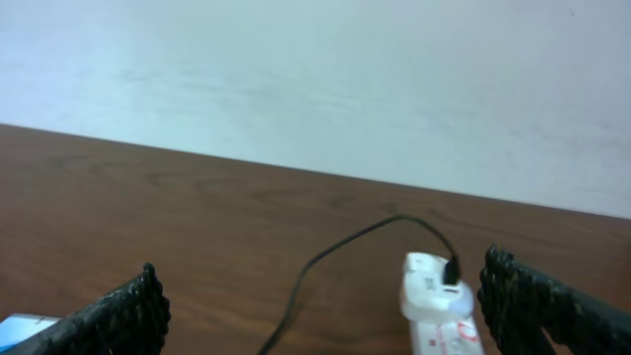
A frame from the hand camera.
Lining up the fingers on the phone means moving them 11.6 inches left and 7.9 inches down.
Depth-wise, along the approach, the phone lies in front of the fingers by 6.1 inches.
